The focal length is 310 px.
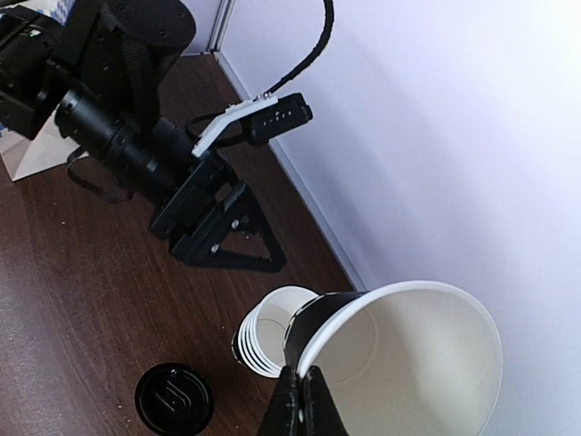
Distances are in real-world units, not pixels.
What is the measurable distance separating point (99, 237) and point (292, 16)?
0.511 m

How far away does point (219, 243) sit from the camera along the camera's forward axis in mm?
196

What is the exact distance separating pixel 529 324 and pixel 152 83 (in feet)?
1.594

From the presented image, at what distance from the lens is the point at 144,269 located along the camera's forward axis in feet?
1.351

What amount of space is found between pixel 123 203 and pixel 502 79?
559 mm

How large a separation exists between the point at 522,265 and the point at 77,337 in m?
0.594

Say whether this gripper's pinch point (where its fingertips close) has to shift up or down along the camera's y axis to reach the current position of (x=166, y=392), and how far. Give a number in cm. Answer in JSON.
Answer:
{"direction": "down", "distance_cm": 14.8}

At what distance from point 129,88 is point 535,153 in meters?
0.388

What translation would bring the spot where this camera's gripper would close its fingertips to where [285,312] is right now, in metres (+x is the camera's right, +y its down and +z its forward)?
(-0.011, 0.041, 0.203)

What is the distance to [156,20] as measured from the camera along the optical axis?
0.409ft

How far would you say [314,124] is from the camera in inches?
21.41

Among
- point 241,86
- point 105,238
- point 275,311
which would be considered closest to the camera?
point 275,311

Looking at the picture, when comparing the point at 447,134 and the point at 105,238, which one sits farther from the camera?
the point at 105,238

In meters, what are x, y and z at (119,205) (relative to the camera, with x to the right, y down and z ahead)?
(-0.280, -0.016, 0.437)

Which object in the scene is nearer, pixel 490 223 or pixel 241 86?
pixel 490 223

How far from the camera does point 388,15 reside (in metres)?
0.360

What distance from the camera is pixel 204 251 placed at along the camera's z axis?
0.624 feet

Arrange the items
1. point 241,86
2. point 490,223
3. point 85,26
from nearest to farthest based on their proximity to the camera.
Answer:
1. point 85,26
2. point 490,223
3. point 241,86

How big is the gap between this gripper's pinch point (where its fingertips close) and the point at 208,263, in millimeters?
123

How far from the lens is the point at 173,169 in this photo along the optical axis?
0.196 metres

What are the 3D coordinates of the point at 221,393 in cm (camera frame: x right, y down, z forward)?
(-10.3, 24.7, 37.1)

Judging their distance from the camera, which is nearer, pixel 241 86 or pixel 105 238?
pixel 105 238

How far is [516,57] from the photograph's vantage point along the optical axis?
0.253m

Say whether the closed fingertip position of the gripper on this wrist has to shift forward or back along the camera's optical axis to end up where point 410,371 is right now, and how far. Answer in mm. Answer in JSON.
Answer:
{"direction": "forward", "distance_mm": 44}

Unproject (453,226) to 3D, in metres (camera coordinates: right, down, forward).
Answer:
(0.218, 0.015, 0.387)

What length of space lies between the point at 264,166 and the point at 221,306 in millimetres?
282

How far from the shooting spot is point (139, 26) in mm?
116
